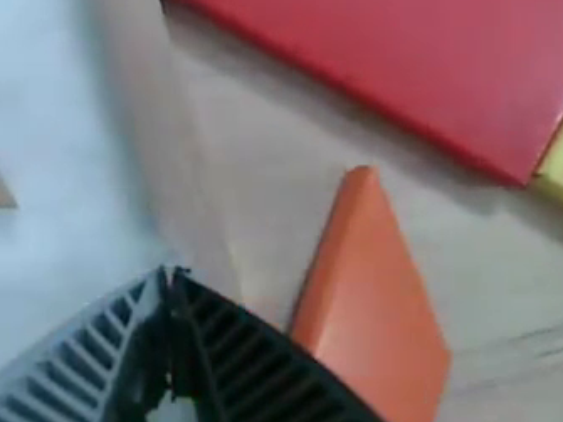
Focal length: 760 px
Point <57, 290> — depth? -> 12.6 cm.
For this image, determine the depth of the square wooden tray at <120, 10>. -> 12.2 cm.
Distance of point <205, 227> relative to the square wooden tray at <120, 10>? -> 3.9 cm.
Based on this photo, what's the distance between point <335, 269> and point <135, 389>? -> 4.1 cm.
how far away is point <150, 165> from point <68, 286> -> 2.5 cm.
